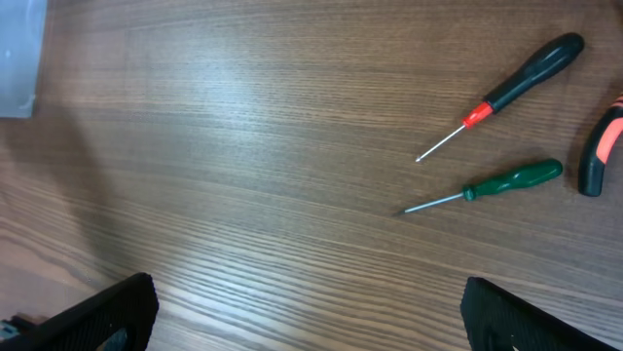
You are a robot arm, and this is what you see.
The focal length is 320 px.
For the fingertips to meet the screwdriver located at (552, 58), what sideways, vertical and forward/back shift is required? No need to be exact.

19 centimetres to the right; 5 centimetres up; 18 centimetres forward.

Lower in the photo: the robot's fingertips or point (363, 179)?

The robot's fingertips.

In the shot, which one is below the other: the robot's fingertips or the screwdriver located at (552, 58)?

The robot's fingertips.

